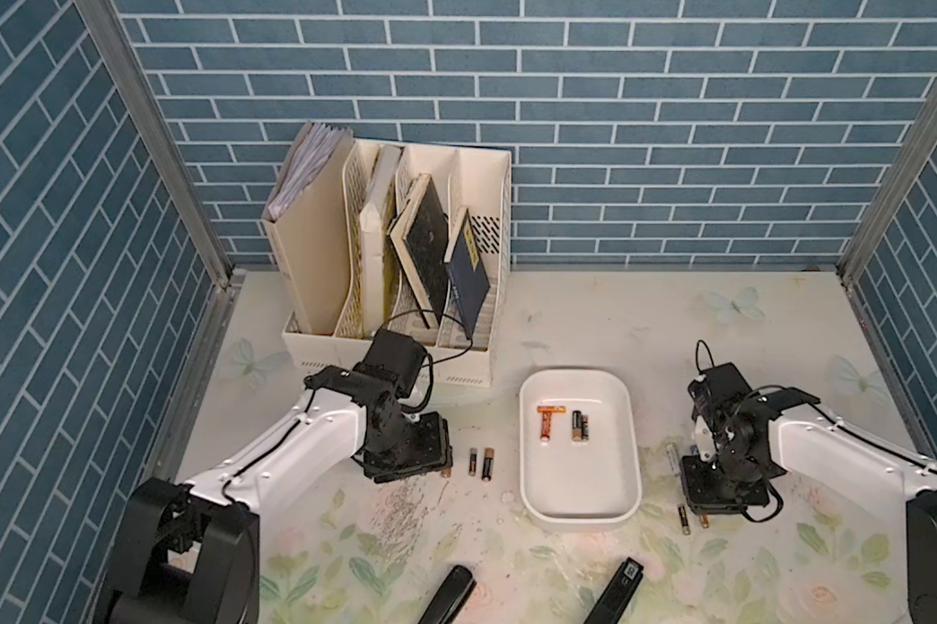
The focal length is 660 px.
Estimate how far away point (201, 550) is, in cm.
44.5
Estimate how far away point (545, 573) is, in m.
0.88
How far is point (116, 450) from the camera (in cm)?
94.5
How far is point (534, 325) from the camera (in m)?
1.15
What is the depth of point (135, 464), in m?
1.00
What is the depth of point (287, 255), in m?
0.90
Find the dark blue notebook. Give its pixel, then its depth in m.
(464, 276), 1.035 m
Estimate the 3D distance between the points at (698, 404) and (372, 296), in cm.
52.8
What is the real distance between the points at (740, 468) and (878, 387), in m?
0.48
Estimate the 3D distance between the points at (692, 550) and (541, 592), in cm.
21.4
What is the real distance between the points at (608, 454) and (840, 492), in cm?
43.1
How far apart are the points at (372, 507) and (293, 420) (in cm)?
39.8
